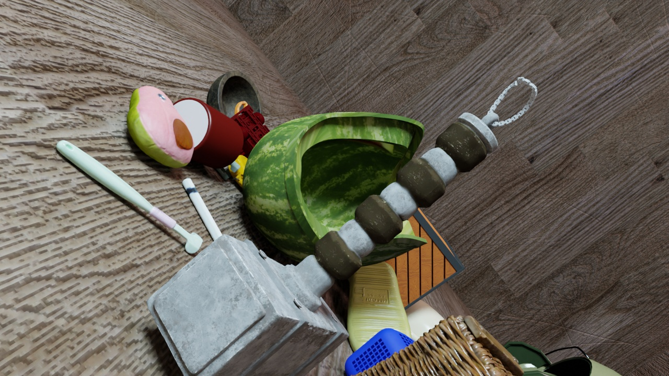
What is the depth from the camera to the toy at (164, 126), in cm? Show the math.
Edges: (134, 90), (183, 166)
Actual size across the line of sight ≈ 10.4 cm
Size in pixels = √((183 - 134)² + (166 - 90)²) = 90 px
Focal length ≈ 480 px
Distance from the camera = focal length · actual size / size in pixels = 480 · 10.4 / 90 = 55.5 cm
